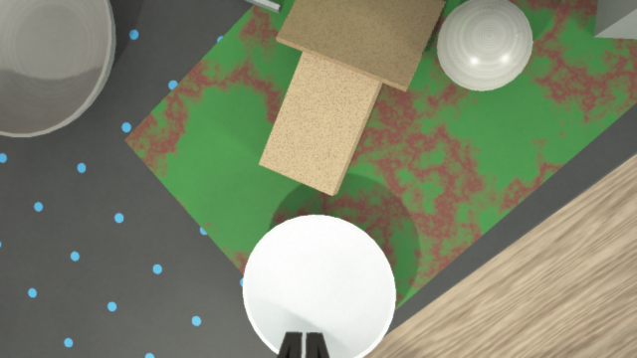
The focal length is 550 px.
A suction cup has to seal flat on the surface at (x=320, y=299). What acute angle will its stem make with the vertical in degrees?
0
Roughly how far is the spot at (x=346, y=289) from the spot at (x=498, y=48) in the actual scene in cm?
22.4
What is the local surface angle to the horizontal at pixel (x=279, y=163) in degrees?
0
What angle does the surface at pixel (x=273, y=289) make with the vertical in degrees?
52
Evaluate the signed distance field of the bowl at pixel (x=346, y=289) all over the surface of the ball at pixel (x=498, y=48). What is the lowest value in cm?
13.2
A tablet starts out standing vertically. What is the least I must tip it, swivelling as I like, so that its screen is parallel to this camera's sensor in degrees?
79
